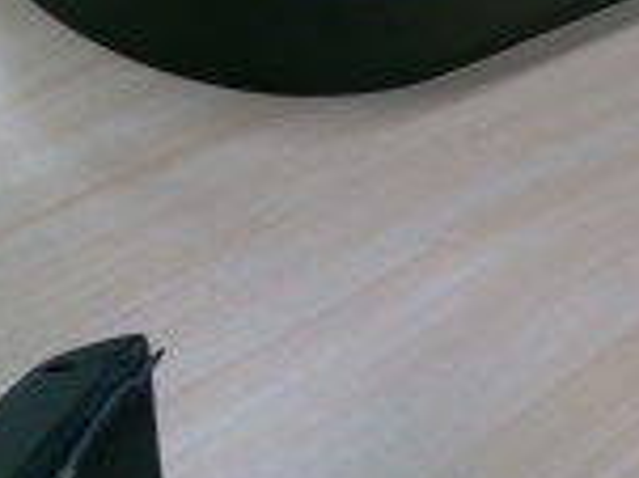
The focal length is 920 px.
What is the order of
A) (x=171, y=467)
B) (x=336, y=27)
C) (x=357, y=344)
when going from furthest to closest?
(x=336, y=27)
(x=357, y=344)
(x=171, y=467)

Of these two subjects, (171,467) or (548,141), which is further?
(548,141)

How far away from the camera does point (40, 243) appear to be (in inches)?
6.82

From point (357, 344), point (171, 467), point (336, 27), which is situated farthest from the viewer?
point (336, 27)

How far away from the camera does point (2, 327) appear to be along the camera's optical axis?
0.162 meters

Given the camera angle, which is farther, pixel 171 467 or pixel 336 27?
pixel 336 27

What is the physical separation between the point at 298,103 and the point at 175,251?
0.160 feet

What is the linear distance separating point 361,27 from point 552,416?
88 mm

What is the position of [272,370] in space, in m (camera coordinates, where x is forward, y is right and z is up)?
(0.164, -0.008, -0.024)

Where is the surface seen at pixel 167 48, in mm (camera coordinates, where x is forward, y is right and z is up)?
(200, -31, 39)

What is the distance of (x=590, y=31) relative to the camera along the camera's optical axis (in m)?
0.239

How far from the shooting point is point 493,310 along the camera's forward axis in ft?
0.590

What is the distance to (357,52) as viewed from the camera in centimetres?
20.0

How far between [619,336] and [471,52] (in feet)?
0.255

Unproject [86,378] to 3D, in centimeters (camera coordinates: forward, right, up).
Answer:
(8.6, -2.1, -1.3)

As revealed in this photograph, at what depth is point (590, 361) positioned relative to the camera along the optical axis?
176 millimetres

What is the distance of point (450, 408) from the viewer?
0.541ft

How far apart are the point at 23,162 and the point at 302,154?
0.055m

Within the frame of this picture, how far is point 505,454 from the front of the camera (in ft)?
0.526

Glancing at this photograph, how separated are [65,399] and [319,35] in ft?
0.417

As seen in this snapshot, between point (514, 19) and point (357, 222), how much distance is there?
70 mm

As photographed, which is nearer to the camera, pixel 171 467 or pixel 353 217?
pixel 171 467

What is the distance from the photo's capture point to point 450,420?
16.3 cm
